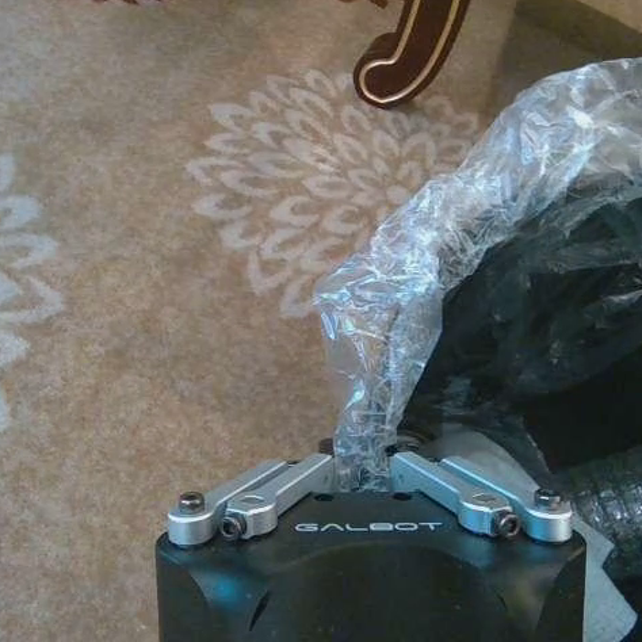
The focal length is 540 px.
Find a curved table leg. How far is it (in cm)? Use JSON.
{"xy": [404, 60], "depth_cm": 63.7}
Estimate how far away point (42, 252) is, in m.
0.447
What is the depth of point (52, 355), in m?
0.405
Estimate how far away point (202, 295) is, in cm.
46.9
